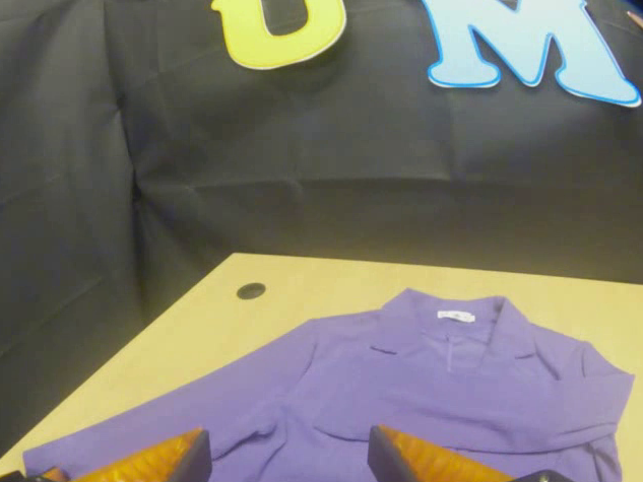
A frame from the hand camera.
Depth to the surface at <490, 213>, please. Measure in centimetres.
50.5 cm
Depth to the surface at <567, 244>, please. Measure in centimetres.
45.3 cm
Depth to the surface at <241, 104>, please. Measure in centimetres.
62.2 cm
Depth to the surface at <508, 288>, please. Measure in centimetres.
47.8 cm
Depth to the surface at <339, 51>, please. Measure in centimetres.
50.2 cm
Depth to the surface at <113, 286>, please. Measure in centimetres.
86.9 cm
